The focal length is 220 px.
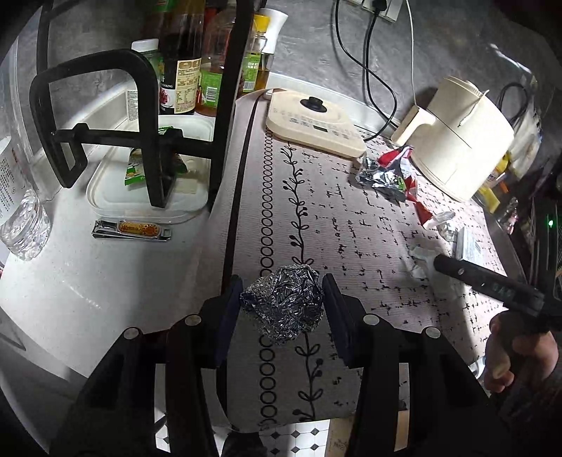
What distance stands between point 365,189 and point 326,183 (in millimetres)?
66

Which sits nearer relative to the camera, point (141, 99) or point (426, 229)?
point (141, 99)

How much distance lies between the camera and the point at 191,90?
0.846 ft

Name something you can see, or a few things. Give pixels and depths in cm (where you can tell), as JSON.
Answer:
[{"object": "white container", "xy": [143, 196]}, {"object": "black rack", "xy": [147, 133], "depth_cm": 9.7}]

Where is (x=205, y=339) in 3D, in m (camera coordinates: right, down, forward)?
(-0.027, 0.041, 0.067)

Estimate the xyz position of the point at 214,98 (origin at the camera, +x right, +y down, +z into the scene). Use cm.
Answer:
(-10.4, -19.7, 28.5)

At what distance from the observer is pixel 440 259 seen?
17.7cm

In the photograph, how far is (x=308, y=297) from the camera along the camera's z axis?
0.348 ft

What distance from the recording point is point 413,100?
43.8cm

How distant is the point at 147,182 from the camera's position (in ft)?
0.41

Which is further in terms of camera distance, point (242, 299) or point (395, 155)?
point (395, 155)

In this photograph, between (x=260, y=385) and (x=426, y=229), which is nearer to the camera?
(x=260, y=385)

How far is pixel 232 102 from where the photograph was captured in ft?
0.39

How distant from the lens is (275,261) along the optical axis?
0.601ft

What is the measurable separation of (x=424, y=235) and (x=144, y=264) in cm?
34.8

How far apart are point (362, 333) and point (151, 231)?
6.62 inches

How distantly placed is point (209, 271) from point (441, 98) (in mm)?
560

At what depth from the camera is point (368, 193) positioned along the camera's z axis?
0.955ft
